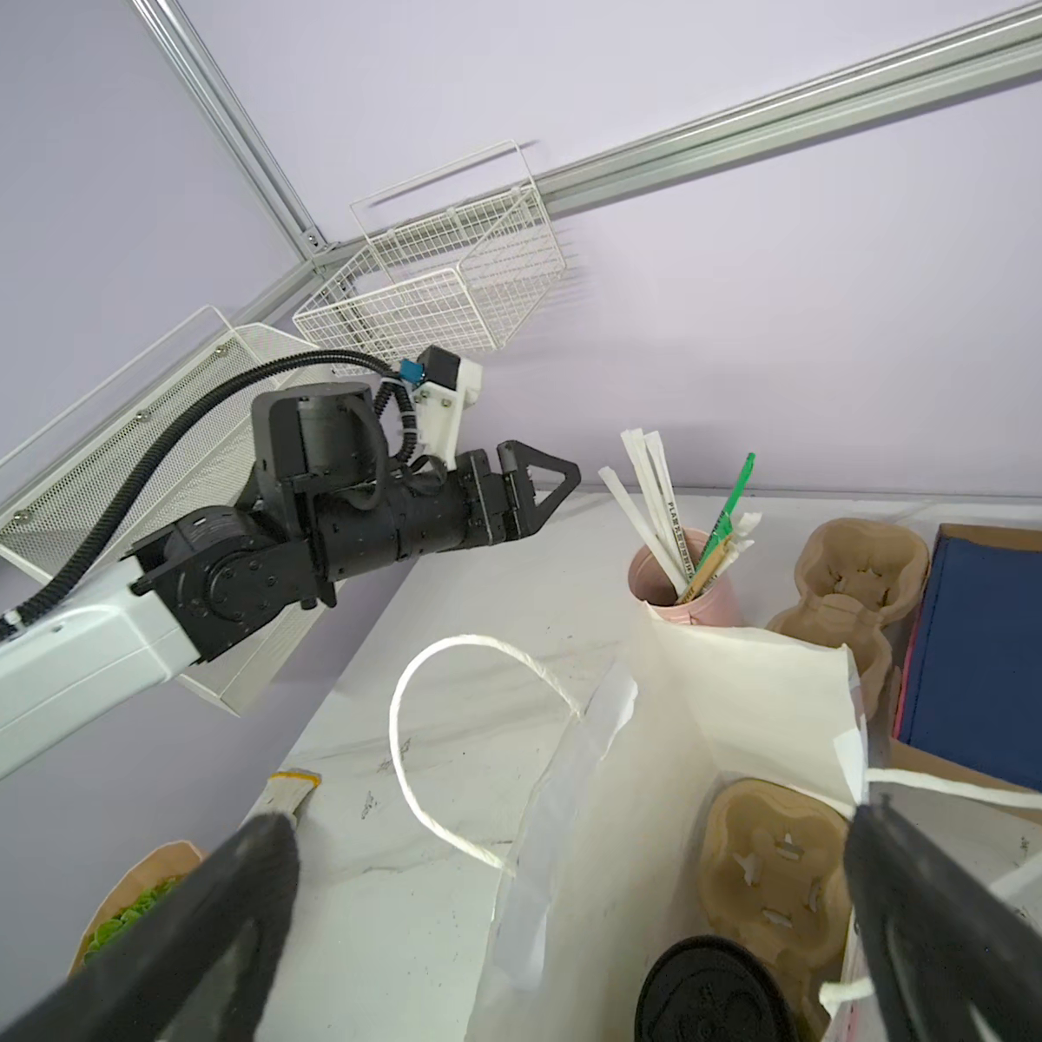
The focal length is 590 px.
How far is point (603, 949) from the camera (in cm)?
34.7
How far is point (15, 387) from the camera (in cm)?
57.2
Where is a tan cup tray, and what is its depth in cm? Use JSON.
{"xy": [759, 858], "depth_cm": 45.3}
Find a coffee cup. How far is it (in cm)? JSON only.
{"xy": [709, 992], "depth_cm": 32.1}
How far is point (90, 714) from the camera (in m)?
0.30
